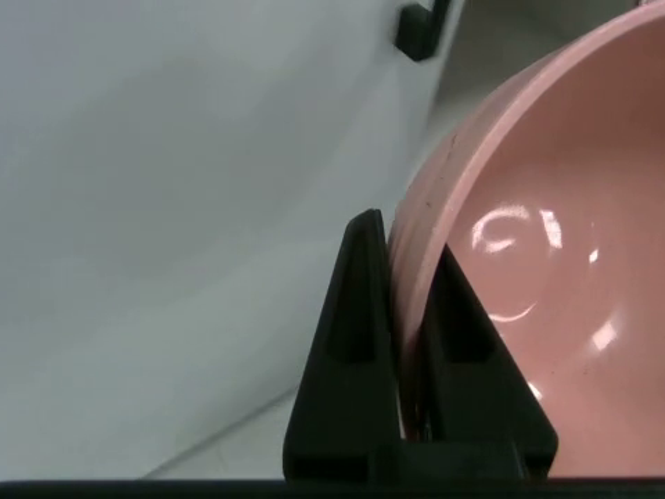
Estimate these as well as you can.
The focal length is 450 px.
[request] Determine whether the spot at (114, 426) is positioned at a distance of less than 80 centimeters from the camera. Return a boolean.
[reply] True
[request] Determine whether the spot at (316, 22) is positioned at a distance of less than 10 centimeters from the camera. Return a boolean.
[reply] False
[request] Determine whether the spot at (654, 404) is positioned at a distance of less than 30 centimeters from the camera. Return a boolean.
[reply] True
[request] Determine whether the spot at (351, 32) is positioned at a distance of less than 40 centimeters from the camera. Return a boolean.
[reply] True
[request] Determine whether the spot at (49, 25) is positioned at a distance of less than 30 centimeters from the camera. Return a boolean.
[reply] True
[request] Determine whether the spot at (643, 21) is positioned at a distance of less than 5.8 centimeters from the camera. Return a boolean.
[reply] False
